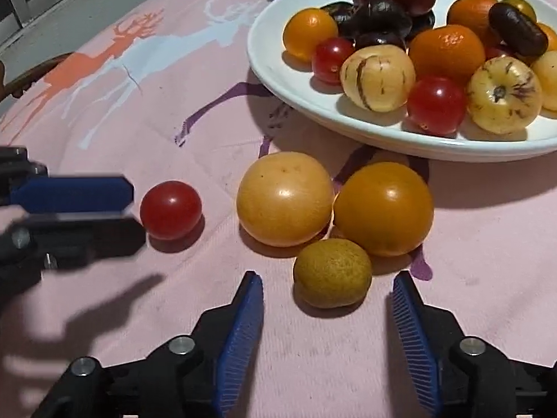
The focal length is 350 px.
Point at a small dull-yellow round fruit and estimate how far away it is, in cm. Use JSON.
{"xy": [331, 272], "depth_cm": 11.7}
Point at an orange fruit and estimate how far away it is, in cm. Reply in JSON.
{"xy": [313, 25], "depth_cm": 20.2}
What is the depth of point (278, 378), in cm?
11.5
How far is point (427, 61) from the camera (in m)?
0.171
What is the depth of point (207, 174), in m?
0.183
